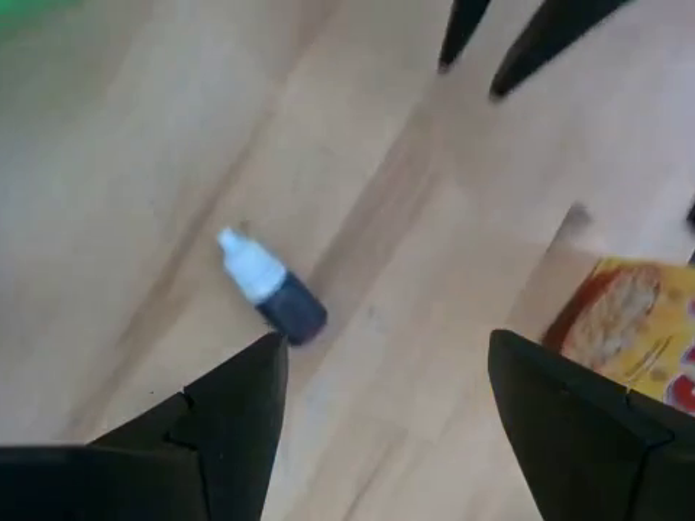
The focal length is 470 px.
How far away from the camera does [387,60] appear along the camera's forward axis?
183mm

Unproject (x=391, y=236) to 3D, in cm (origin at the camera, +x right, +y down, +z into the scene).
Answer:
(1.8, -1.0, 19.3)

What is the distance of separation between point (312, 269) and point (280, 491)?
9.2cm

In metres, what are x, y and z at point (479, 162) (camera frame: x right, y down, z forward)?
(0.057, -0.042, 0.204)

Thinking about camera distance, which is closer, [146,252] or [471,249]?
[146,252]

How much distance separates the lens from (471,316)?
0.213 meters

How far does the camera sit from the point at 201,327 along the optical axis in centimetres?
17.1

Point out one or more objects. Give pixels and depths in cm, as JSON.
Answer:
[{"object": "white cap", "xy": [270, 291], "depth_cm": 16.2}]

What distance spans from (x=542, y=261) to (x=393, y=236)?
0.263 ft

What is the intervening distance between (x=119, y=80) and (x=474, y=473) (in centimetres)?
22.4

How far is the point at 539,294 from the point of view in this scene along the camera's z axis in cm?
22.5

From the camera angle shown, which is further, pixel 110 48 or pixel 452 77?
pixel 452 77

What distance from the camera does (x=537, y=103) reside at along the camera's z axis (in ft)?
0.691

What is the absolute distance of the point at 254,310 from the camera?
177 mm

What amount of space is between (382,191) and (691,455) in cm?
14.6

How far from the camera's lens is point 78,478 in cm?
3.6

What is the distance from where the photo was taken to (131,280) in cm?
16.0

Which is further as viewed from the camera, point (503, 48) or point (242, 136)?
point (503, 48)
